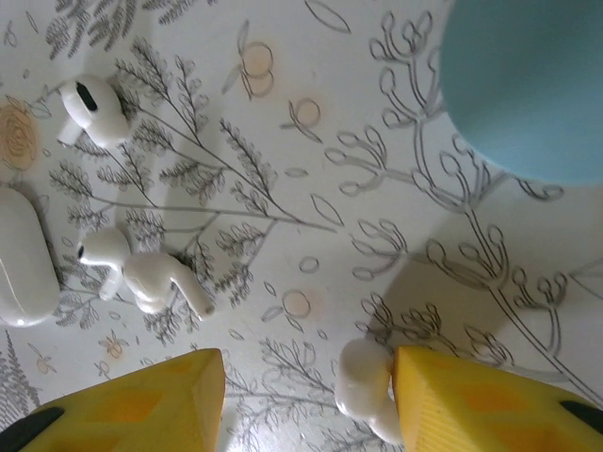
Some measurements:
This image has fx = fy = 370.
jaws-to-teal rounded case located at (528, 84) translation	3 centimeters right, 7 centimeters up and 1 centimeter back.
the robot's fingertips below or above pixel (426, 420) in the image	Above.
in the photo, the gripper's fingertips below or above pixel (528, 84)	Below.
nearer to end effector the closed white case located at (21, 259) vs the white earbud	The white earbud.
